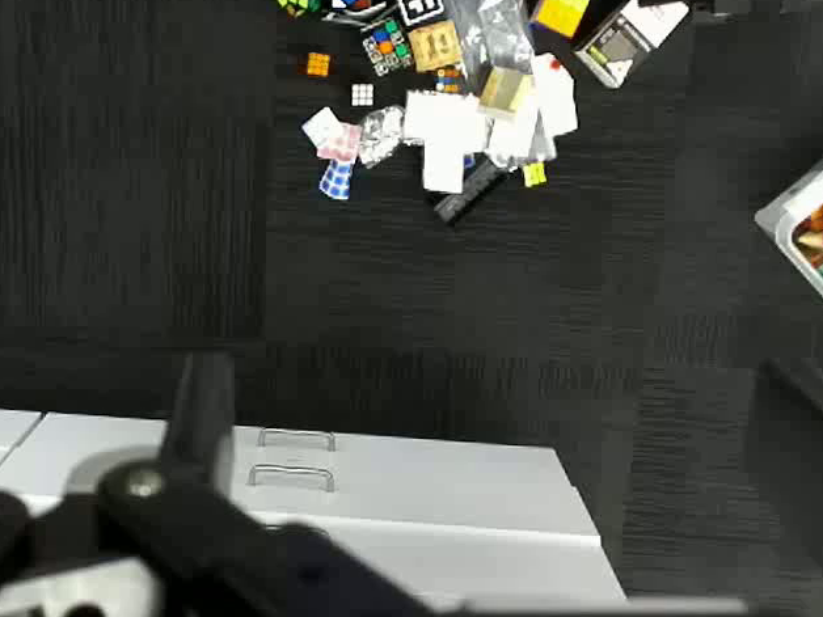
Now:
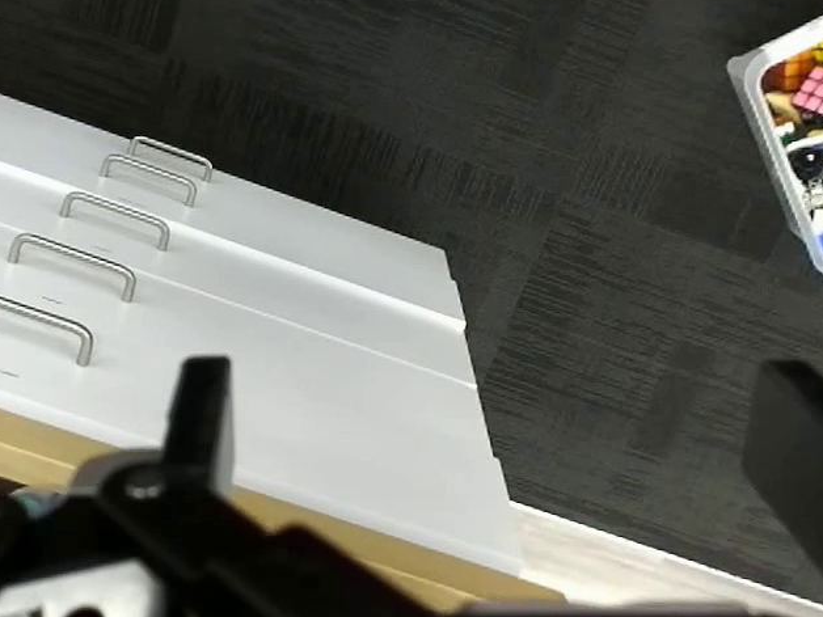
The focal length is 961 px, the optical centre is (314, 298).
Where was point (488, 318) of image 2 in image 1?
[608, 489]
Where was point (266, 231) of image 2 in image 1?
[401, 492]
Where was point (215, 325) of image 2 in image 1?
out of view
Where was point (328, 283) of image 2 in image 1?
[471, 534]
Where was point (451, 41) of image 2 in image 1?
[505, 263]
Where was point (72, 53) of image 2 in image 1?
[183, 359]
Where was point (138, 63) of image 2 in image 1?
[241, 353]
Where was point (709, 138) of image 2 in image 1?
[760, 282]
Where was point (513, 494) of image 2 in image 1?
out of view
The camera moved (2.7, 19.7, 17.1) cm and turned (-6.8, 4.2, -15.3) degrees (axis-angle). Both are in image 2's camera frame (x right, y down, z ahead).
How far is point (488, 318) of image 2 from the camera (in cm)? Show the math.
Match in image 1: (608, 489)
Lens distortion: small
Corrected for the turn = (608, 489) rotated by (6.8, -4.2, 15.3) degrees = (485, 430)
Shift in y = 430 - 318 = 112 px
Pixels from centre = 430 - 298 = 132 px
Depth = (focal length · move down - pixels from centre · move ahead) / shift = (961 · 19.7 - 132 · 17.1) / 112 = (18931.7 - 2257.2) / 112 = 16674.5 / 112 = 148.9 cm
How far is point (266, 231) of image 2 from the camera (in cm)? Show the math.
Match in image 1: (401, 492)
Lens distortion: small
Corrected for the turn = (401, 492) rotated by (6.8, -4.2, 15.3) degrees = (292, 383)
Shift in y = 383 - 231 = 152 px
Pixels from centre = 383 - 298 = 85 px
Depth = (focal length · move down - pixels from centre · move ahead) / shift = (961 · 19.7 - 85 · 17.1) / 152 = (18931.7 - 1453.5) / 152 = 17478.2 / 152 = 115.0 cm
